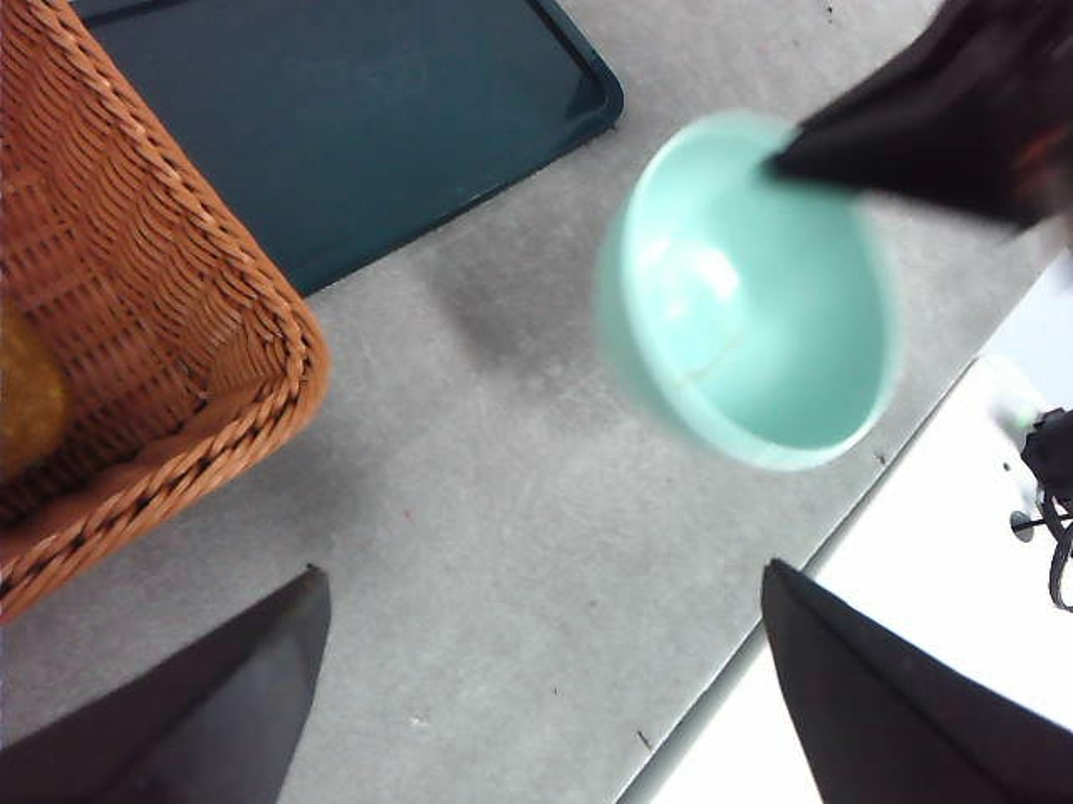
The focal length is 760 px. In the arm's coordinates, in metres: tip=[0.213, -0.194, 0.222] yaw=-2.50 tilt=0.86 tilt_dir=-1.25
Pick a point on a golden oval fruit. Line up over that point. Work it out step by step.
Golden oval fruit: at (25, 404)
Where the gripper would land: (374, 694)
Error right in the image ≈ -0.123 m
Error up in the image ≈ 0.077 m
Image right, in the arm's axes = (cos(yaw), sin(yaw)) = (cos(-2.50), sin(-2.50)) = (-0.801, -0.598)
Image up, in the arm's axes = (-sin(yaw), cos(yaw)) = (0.598, -0.801)
Move = error right * image right + error up * image up = -0.123 * (-0.801, -0.598) + 0.077 * (0.598, -0.801) = (0.145, 0.012) m
Goal = tip + move = (0.213, -0.194) + (0.145, 0.012) = (0.358, -0.182) m
Length of the move = sqrt(0.145^2 + 0.012^2) = 0.145 m
Lined up before moving (within 0.02 m)? 0.145 >= 0.02, so no
